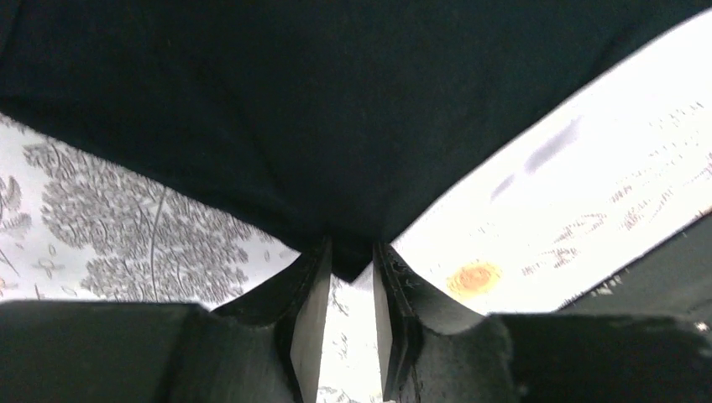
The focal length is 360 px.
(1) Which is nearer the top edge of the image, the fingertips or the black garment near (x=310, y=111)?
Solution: The black garment near (x=310, y=111) is closer to the top edge than the fingertips.
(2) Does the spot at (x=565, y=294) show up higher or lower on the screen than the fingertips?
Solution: In the 2D image, the spot at (x=565, y=294) appears lower than the fingertips.
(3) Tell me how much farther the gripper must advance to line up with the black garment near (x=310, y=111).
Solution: Estimated 17 millimeters.
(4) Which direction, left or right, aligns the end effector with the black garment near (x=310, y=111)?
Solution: Left!
